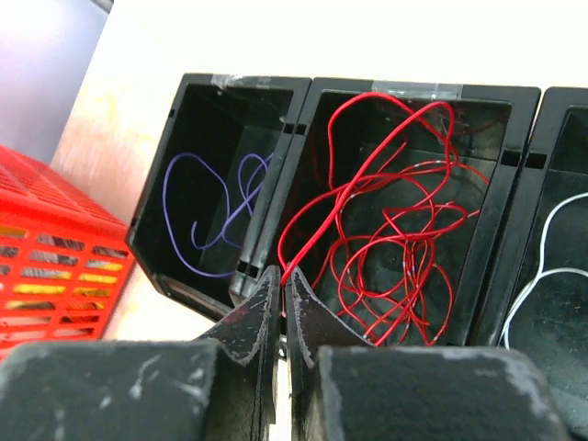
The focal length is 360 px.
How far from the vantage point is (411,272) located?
9.42 inches

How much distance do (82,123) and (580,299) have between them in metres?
0.572

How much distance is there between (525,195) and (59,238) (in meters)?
0.329

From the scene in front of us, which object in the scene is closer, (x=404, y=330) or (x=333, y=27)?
(x=404, y=330)

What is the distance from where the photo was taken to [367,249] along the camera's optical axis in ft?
0.838

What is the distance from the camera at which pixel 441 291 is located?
229 mm

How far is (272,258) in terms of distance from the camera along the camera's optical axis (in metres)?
0.214

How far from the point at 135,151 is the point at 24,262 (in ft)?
0.615

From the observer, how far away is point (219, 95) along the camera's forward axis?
27.4cm

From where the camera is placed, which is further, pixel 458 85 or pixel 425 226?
pixel 425 226

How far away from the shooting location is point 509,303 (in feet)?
0.483

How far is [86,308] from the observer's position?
34.8 cm

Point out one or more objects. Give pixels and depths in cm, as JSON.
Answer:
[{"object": "black three-bay plastic tray", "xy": [303, 101], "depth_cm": 21.9}]

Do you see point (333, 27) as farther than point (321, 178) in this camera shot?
Yes

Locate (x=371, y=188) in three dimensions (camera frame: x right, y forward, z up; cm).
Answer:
(5.7, 26.5, 2.6)

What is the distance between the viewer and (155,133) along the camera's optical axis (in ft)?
1.344

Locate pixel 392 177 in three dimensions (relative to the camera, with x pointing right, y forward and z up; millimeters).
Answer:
(71, 258, 33)

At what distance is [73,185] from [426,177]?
0.445 meters
